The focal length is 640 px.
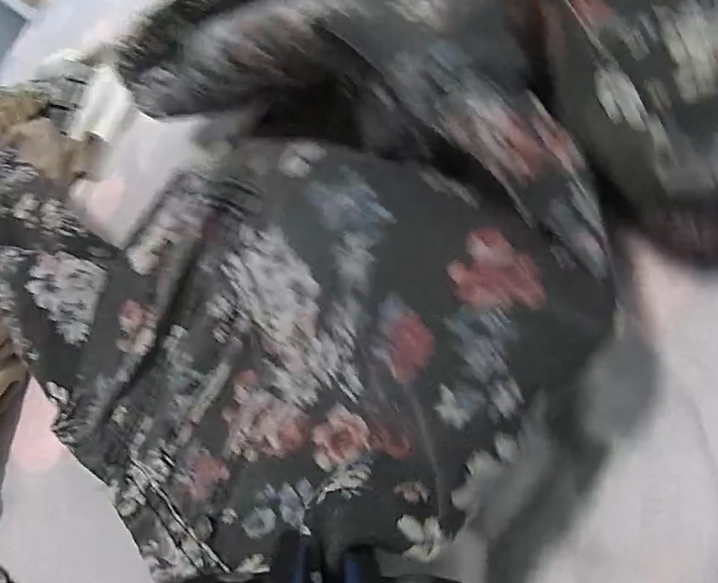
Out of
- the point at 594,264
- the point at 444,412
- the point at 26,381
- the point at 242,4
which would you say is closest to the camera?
the point at 444,412

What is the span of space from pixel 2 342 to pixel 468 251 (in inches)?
11.88

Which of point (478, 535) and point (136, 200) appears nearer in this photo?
point (478, 535)

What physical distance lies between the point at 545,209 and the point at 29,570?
0.999 ft

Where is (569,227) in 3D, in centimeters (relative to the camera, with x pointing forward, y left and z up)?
(16.2, -5.5, 1.8)

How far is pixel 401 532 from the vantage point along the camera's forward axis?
121 millimetres

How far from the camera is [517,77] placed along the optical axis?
0.594 feet

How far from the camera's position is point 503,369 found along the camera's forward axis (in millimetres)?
144

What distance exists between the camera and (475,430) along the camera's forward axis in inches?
5.29

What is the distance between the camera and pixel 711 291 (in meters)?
0.170

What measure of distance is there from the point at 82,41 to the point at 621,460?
0.715 metres

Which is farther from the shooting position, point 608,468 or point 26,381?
point 26,381

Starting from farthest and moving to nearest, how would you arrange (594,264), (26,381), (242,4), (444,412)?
(26,381) → (242,4) → (594,264) → (444,412)

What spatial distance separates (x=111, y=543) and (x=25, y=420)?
128 mm

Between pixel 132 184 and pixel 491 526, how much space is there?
1.025 ft

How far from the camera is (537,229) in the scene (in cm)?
16.6

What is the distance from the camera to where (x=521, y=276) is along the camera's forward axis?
0.156 meters

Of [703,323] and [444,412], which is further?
[703,323]

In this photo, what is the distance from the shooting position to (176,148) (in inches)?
14.74

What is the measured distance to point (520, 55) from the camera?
0.606ft

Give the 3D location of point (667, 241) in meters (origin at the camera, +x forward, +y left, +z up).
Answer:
(0.180, -0.094, 0.018)

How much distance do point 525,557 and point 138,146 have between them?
35.8 centimetres

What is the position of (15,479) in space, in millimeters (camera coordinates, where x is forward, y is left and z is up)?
(324, 201, -104)
